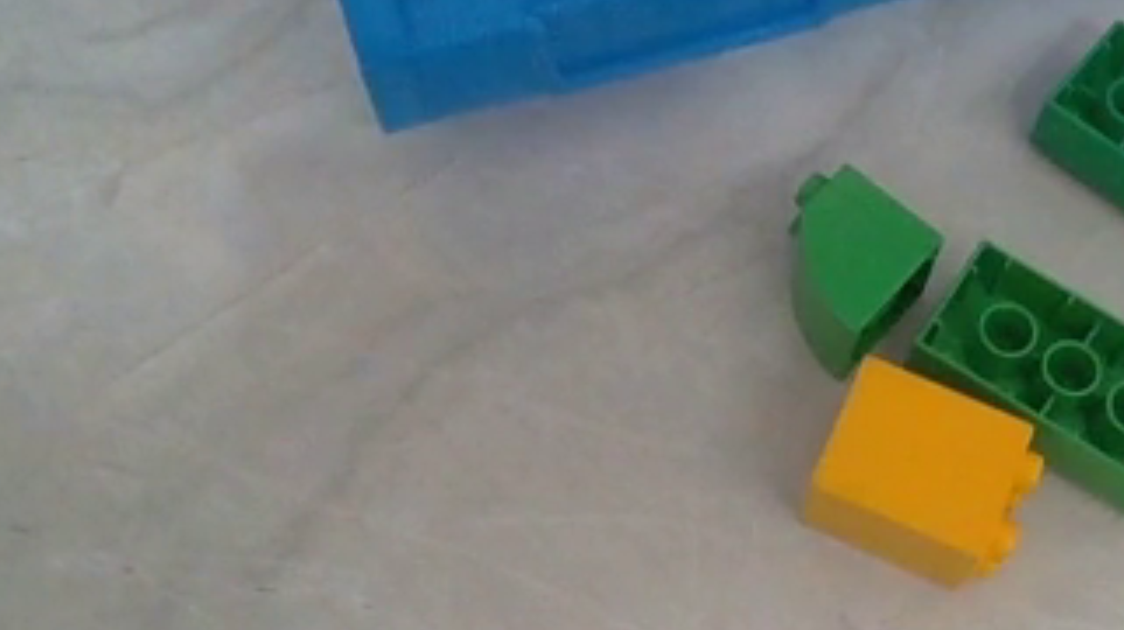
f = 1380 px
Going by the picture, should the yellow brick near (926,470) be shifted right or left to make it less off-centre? left
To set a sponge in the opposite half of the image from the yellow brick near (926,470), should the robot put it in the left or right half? left
